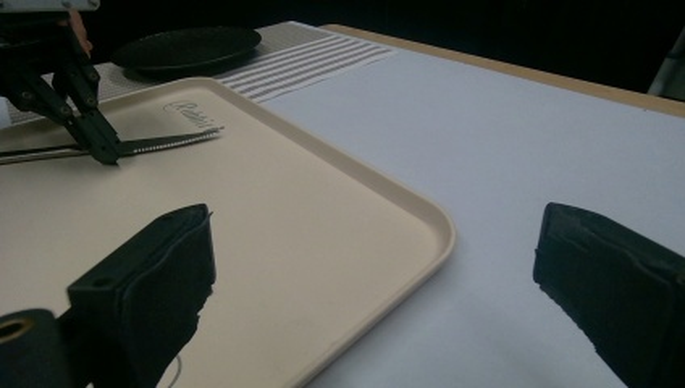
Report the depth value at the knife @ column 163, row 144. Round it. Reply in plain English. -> Roughly 31 centimeters.
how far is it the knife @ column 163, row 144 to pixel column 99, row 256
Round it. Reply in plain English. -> I'd say 13 centimeters.
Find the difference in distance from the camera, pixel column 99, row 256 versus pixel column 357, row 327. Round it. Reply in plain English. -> It's 5 centimeters deeper.
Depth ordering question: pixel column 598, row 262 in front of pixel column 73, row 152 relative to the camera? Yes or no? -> Yes.
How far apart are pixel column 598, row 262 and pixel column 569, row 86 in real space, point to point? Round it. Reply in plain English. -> It comes to 41 centimeters.
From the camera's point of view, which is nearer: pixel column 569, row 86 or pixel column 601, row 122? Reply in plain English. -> I'd say pixel column 601, row 122.
